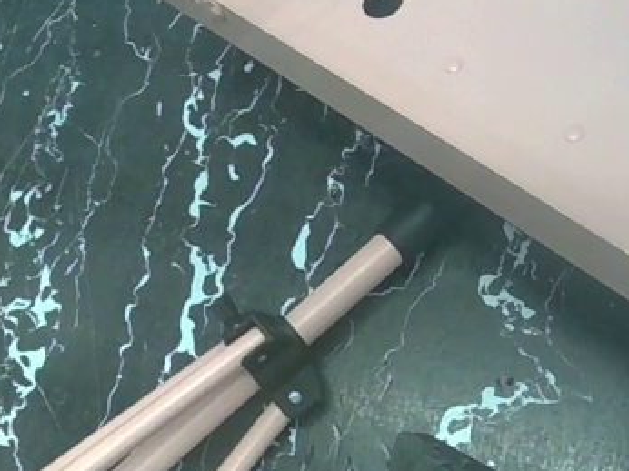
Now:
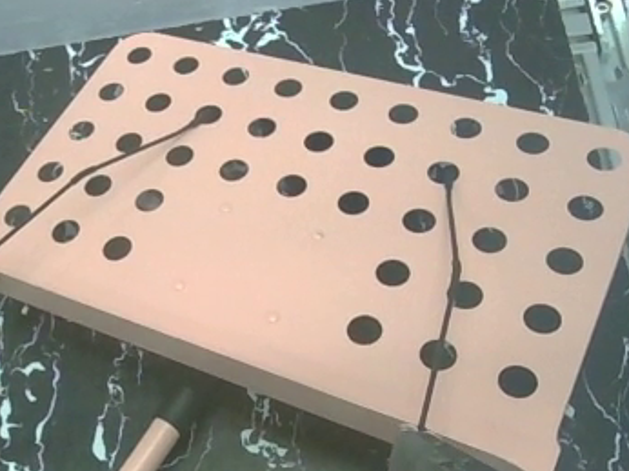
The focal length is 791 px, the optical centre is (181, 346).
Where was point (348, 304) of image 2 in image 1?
out of view
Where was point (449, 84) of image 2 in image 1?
out of view
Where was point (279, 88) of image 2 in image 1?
out of view
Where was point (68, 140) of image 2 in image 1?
out of view
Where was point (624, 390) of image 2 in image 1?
out of view
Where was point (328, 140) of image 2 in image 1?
out of view
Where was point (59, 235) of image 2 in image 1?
out of view
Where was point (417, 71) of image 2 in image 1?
out of view
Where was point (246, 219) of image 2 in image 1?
out of view
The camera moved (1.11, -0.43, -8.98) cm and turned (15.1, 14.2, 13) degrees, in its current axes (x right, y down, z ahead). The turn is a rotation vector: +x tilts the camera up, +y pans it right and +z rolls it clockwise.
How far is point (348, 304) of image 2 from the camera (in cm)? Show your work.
Same point in image 1: out of view, so can't triangulate
Depth by eye ≈ 46.0 cm
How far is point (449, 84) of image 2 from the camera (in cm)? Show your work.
Same point in image 1: out of view, so can't triangulate
Depth by eye ≈ 58.3 cm
